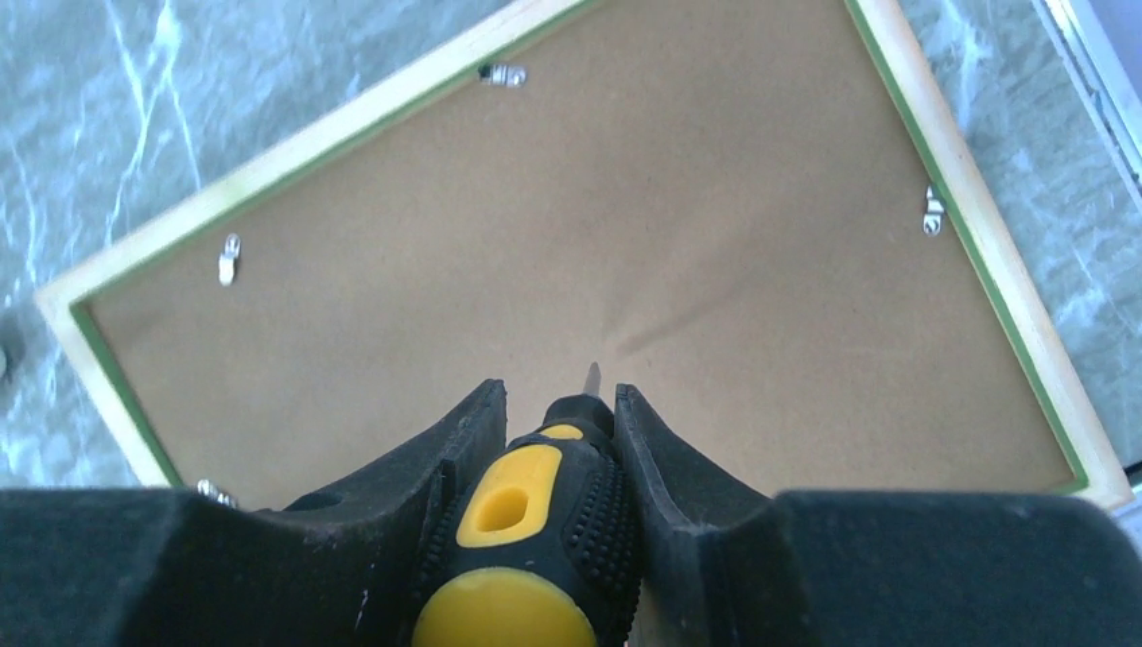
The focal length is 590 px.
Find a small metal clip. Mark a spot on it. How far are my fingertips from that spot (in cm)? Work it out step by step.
Where the fingertips would meet: at (559, 394), depth ~ 14.9 cm
Small metal clip: at (501, 74), depth ~ 28.4 cm
Forward = object depth - fingertip depth = 28.4 - 14.9 = 13.5 cm
Right of the fingertips ~ -3.3 cm
Down from the fingertips ~ -13.9 cm
Straight-line distance = sqrt(forward**2 + right**2 + down**2) = sqrt(13.5**2 + (-3.3)**2 + (-13.9)**2) = 19.7 cm
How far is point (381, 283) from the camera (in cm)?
29.1
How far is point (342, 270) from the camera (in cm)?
29.2
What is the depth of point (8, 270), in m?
0.319
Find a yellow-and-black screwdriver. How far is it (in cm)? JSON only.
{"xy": [529, 576], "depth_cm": 7.4}
